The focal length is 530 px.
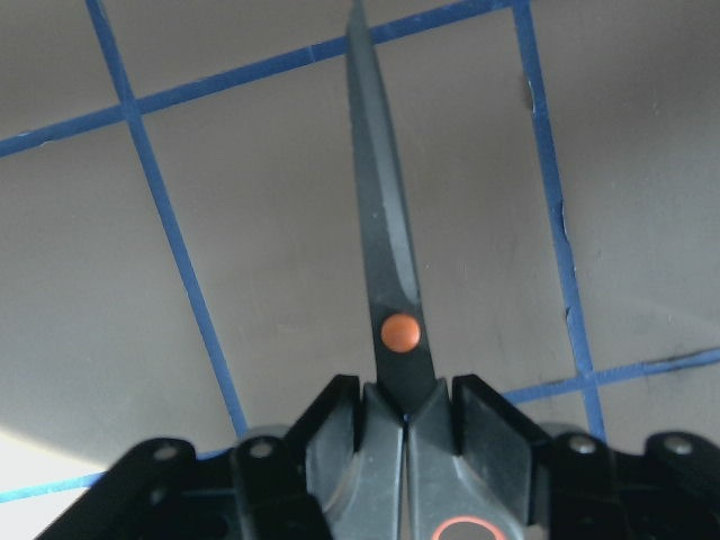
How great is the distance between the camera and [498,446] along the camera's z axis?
0.12m

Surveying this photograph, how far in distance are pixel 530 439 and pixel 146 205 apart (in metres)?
0.30

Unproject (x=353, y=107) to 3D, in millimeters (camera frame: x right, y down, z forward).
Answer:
(-4, -44, 142)

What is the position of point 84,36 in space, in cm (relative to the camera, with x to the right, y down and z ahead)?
(-16.9, -13.8, 31.2)

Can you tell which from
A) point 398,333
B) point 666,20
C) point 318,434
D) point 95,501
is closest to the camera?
point 95,501

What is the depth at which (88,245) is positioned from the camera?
0.34 m

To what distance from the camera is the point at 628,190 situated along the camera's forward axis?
1.033 ft

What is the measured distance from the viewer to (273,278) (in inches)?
13.43

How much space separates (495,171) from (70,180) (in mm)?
267

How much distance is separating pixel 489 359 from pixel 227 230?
190 mm

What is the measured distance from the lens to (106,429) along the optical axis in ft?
1.24

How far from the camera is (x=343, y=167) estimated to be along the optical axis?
0.32 m

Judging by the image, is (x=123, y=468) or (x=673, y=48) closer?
(x=123, y=468)

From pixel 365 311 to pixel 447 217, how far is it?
0.263 feet

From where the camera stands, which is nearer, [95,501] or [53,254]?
[95,501]

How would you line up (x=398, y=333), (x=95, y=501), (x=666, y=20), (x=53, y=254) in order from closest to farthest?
1. (x=95, y=501)
2. (x=398, y=333)
3. (x=666, y=20)
4. (x=53, y=254)

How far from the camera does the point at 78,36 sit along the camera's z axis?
31.2 centimetres

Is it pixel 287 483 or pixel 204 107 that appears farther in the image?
pixel 204 107

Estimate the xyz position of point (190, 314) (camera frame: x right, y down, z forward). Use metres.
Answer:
(-0.119, 0.031, 0.351)

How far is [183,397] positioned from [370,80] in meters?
0.30

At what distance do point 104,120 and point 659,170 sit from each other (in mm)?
338

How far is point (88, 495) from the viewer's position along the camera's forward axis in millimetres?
91

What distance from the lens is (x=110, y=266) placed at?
347mm
